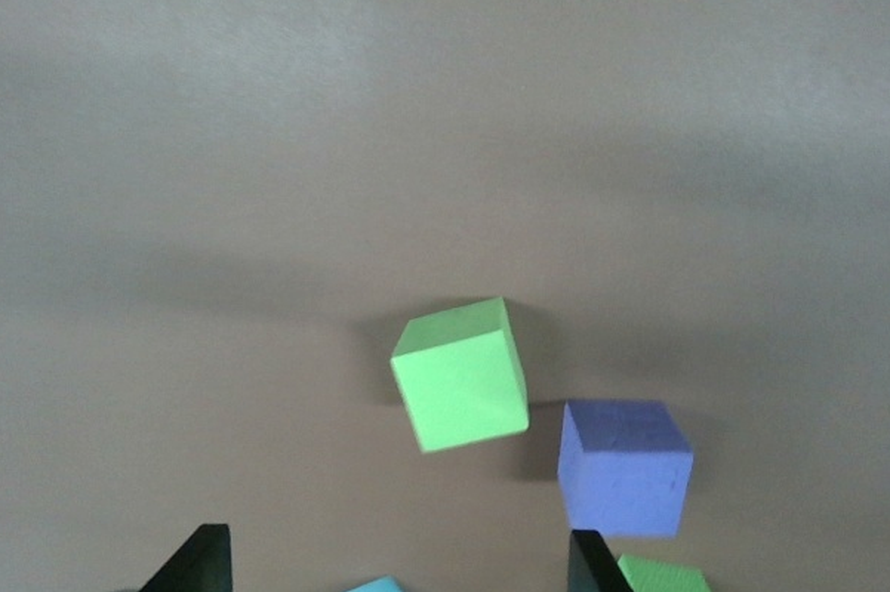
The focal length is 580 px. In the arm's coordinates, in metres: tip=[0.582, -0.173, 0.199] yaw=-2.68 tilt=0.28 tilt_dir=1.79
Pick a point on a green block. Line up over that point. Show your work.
Green block: at (456, 367)
Spot straight below the gripper: (436, 358)
Offset right in the image ≈ 0.011 m
Offset up in the image ≈ -0.005 m
Image right, in the arm's axes = (cos(yaw), sin(yaw)) = (cos(-2.68), sin(-2.68)) = (-0.895, -0.445)
Image up, in the arm's axes = (-sin(yaw), cos(yaw)) = (0.445, -0.895)
Move = offset right × image right + offset up × image up = 0.011 × (-0.895, -0.445) + (-0.005) × (0.445, -0.895) = (-0.012, 0.000) m
Target = tip + move = (0.582, -0.173) + (-0.012, 0.000) = (0.570, -0.173) m
Distance to move = √((-0.012)² + 0.000²) = 0.012 m
Lined up already (within 0.02 m)? 0.012 < 0.02, so yes
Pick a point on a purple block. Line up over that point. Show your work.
Purple block: at (625, 463)
Spot straight below the gripper: (436, 358)
Offset right in the image ≈ 0.107 m
Offset up in the image ≈ -0.064 m
Image right, in the arm's axes = (cos(yaw), sin(yaw)) = (cos(-2.68), sin(-2.68)) = (-0.895, -0.445)
Image up, in the arm's axes = (-sin(yaw), cos(yaw)) = (0.445, -0.895)
Move = offset right × image right + offset up × image up = 0.107 × (-0.895, -0.445) + (-0.064) × (0.445, -0.895) = (-0.124, 0.010) m
Target = tip + move = (0.582, -0.173) + (-0.124, 0.010) = (0.458, -0.163) m
Distance to move = √((-0.124)² + 0.010²) = 0.124 m
Lined up already (within 0.02 m)? 0.124 ≥ 0.02, so no
